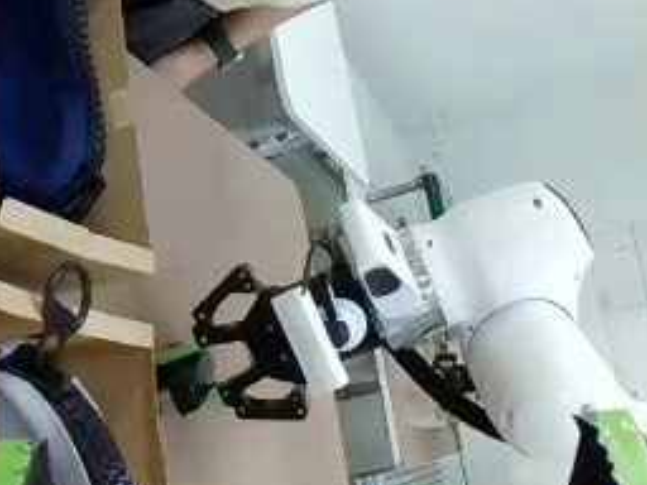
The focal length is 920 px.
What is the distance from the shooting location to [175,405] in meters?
0.74

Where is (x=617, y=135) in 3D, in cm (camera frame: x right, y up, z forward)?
(129.4, 46.3, 386.3)

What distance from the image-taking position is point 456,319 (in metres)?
0.71

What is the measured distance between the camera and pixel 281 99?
146.9 centimetres

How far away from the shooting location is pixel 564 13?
136.45 inches

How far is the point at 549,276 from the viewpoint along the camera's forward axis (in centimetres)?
71.3

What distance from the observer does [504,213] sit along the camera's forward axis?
0.71 meters

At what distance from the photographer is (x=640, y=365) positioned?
3552 millimetres

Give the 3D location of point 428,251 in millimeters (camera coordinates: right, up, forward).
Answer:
(82, -7, 715)

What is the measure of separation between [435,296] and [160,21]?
47.6 cm

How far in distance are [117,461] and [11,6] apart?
30.5cm

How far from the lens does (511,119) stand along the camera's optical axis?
13.232 ft

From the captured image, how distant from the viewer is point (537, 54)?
3708 mm

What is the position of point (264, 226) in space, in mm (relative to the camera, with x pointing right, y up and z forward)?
(-72, 20, 1117)
